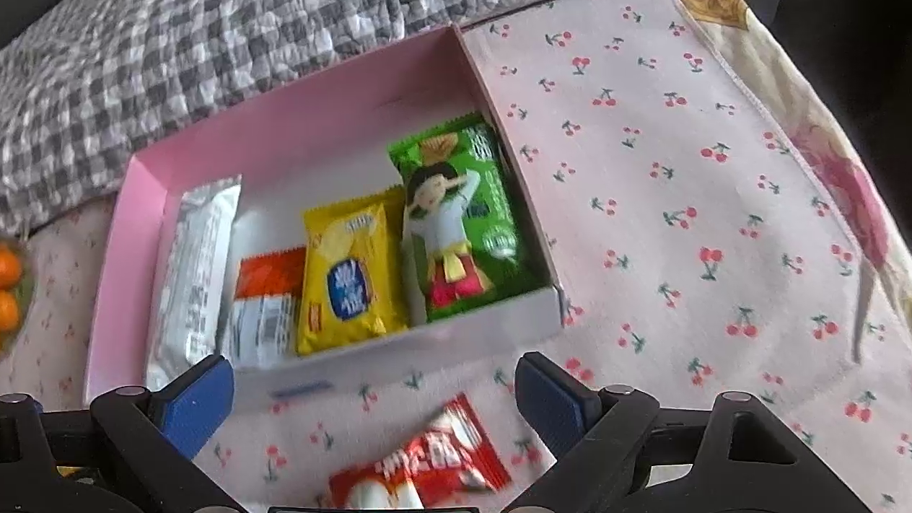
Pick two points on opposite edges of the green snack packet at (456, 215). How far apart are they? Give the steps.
Real span ~ 5.1 cm
Edge pixels: (404, 231), (509, 200)
Apparent span = sqrt((509 - 404)**2 + (231 - 200)**2) = 109 px
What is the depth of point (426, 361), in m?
0.234
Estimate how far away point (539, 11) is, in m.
0.333
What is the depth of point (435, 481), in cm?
19.6
